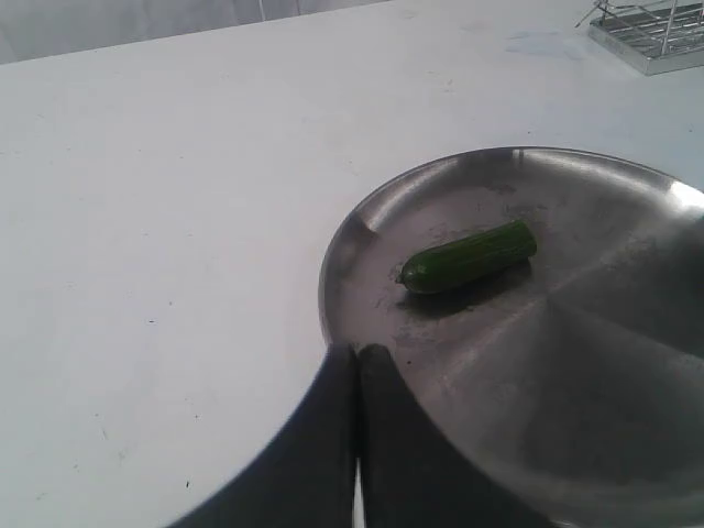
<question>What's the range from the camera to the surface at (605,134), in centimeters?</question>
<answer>Approximately 43.0 centimeters.</answer>
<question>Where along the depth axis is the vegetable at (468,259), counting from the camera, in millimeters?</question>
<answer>Approximately 305 millimeters.</answer>
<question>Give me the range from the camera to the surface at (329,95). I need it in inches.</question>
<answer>Approximately 20.4 inches.</answer>
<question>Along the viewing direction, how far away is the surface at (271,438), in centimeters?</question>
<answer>Approximately 25.6 centimeters.</answer>
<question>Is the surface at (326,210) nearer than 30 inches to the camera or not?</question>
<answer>Yes.</answer>
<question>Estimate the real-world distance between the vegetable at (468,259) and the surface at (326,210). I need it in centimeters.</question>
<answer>Approximately 11.7 centimeters.</answer>
